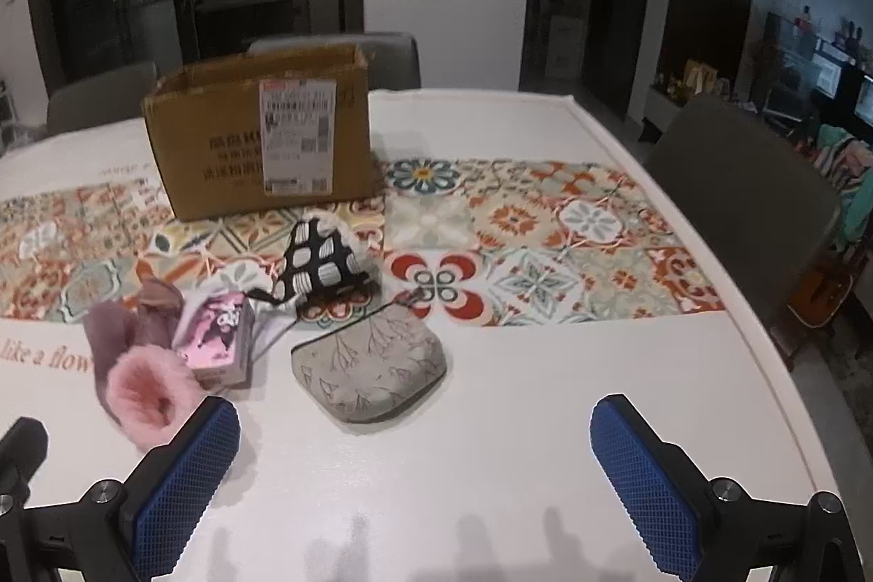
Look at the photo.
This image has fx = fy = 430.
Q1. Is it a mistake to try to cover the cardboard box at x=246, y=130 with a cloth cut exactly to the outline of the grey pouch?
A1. yes

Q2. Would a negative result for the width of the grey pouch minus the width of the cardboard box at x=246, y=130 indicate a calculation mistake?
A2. no

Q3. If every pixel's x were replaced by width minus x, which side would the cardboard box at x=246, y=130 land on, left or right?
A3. right

